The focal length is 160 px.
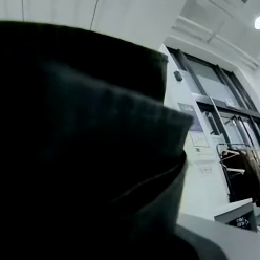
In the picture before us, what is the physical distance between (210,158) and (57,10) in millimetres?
2455

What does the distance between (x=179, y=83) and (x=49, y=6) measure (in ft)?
7.146

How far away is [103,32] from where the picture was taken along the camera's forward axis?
5.329 feet

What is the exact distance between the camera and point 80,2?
126.7cm

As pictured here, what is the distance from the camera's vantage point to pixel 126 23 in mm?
1588

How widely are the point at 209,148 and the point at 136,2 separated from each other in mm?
1921

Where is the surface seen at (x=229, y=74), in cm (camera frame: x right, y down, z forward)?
(337.7, -175.9, 495.4)

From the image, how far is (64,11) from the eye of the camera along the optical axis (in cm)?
129.4

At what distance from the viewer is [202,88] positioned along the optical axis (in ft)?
11.244

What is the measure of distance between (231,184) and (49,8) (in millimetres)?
2902

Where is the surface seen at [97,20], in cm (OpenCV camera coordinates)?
(-28.8, -118.5, 148.5)

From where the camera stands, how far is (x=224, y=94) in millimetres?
4028

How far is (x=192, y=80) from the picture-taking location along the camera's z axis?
360.9cm

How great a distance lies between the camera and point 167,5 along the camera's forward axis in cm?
132.7

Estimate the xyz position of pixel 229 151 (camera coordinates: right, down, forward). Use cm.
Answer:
(133.4, 28.0, 205.9)

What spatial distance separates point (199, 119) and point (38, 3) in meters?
2.463

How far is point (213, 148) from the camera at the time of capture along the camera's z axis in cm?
214.1

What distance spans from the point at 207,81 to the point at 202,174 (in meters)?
2.997
